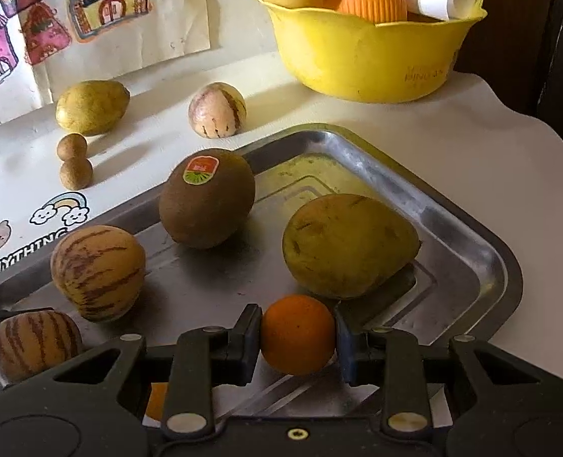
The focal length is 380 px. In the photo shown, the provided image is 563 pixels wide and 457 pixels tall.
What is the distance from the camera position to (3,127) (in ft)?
1.00

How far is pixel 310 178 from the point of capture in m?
0.26

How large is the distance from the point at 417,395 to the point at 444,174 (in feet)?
0.75

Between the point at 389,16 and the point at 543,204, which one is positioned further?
the point at 389,16

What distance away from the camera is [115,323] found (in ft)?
0.65

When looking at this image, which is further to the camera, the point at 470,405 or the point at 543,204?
the point at 543,204

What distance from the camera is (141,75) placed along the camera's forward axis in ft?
1.18

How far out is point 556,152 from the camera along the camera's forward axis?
26.8 cm

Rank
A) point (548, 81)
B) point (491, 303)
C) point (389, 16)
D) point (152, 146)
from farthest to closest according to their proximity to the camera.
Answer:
point (548, 81) → point (152, 146) → point (389, 16) → point (491, 303)

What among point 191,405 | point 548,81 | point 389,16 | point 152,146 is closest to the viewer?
point 191,405

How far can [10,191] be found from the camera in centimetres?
28.2

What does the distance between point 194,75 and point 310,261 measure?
0.995ft

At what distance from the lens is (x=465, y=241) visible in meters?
0.20

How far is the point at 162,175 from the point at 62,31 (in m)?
0.18

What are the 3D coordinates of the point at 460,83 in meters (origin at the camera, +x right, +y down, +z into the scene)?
(0.185, -0.151, 0.340)

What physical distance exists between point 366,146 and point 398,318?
5.13 inches

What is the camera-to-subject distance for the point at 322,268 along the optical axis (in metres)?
0.17

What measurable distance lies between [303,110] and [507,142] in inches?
7.25

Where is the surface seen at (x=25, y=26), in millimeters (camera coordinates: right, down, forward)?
(-238, -184, 250)

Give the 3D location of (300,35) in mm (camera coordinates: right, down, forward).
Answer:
(14, -150, 266)

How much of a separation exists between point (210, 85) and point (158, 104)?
0.10 metres

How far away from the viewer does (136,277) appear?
0.18 m

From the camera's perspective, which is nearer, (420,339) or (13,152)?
(420,339)
